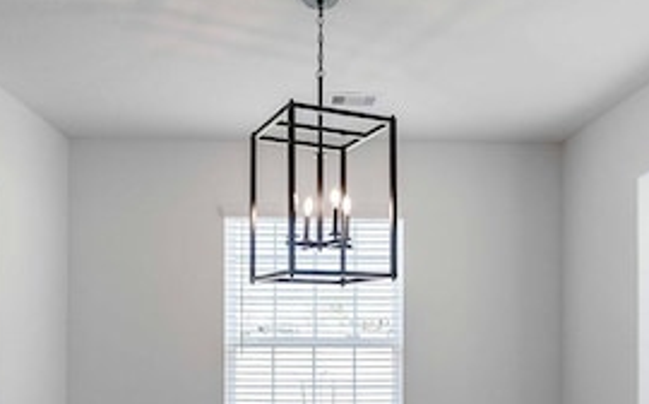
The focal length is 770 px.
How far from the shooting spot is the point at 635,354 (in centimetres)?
384

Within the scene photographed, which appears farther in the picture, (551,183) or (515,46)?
(551,183)

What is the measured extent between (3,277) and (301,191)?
6.22 ft

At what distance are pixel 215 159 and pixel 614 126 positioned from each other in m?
2.39

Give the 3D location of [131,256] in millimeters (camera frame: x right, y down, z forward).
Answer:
(-1246, 356, 4958)

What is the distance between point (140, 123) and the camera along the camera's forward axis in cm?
466

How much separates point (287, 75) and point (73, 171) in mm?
1956

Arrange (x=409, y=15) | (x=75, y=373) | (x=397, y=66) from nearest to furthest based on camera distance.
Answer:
(x=409, y=15) → (x=397, y=66) → (x=75, y=373)

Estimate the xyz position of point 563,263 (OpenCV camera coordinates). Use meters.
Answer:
(1.55, 0.41, 5.04)

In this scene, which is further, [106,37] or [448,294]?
[448,294]

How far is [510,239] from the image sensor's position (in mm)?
5083

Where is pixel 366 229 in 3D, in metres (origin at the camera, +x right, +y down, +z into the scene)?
(0.27, 0.19, 5.07)

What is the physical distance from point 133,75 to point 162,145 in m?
1.33

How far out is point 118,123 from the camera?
467 centimetres

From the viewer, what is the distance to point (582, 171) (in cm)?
477

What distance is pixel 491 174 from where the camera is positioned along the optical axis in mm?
5138

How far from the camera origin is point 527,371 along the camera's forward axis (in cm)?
495

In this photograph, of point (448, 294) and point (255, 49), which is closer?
point (255, 49)

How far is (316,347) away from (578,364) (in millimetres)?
1634

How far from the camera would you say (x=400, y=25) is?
125 inches

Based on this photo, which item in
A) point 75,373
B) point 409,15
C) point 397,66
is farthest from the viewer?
point 75,373

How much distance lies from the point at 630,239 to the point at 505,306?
1.20 m

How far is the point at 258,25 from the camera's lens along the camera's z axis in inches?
124
